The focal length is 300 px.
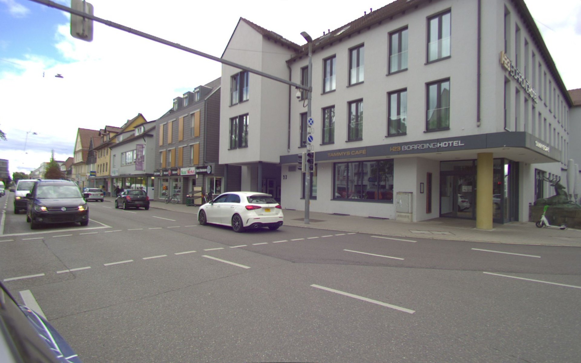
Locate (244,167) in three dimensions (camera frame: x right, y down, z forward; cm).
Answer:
(-336, -105, 2445)

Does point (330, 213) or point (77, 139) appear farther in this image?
point (77, 139)

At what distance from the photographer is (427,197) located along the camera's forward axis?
15473 mm

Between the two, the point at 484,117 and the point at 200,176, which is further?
the point at 200,176

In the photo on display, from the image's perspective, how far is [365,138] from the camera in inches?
669

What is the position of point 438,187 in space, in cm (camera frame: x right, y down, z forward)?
(830, 35, 1644)

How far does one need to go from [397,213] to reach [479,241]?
515 centimetres

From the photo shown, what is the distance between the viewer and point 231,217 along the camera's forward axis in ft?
35.5

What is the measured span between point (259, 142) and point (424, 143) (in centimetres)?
1039

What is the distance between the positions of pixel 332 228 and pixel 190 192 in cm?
1951

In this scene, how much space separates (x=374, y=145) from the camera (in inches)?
651

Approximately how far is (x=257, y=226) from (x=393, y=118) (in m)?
10.3

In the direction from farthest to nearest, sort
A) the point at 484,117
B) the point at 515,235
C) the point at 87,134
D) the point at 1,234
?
the point at 87,134, the point at 484,117, the point at 515,235, the point at 1,234

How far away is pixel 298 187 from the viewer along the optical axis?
68.8ft

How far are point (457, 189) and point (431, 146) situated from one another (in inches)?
286

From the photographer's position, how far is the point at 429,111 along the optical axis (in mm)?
14643

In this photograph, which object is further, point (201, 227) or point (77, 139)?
point (77, 139)

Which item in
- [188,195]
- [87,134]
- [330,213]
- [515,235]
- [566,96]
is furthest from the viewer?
[87,134]

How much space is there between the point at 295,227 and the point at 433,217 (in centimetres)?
946

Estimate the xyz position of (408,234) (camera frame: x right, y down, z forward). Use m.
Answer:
(4.63, 2.00, 11.41)

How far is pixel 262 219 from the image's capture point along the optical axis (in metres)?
9.54

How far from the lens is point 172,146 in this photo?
30708 mm

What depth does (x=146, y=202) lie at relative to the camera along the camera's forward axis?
21.0 metres
